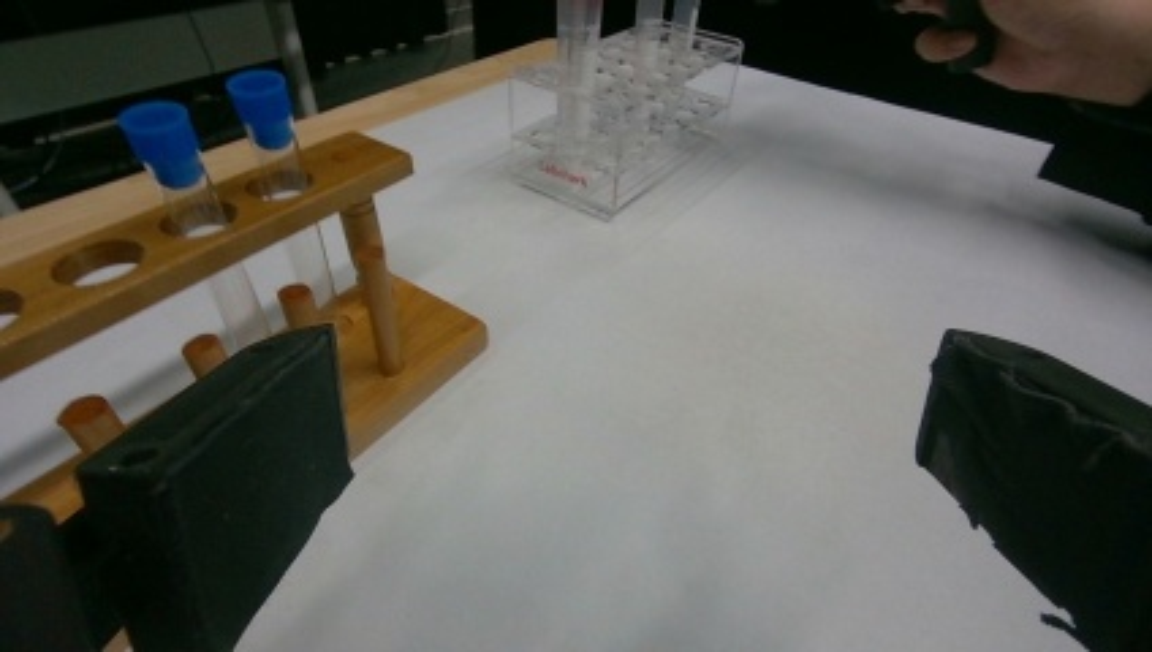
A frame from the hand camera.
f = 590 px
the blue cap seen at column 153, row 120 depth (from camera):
16.1 centimetres
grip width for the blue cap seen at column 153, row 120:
1.5 centimetres
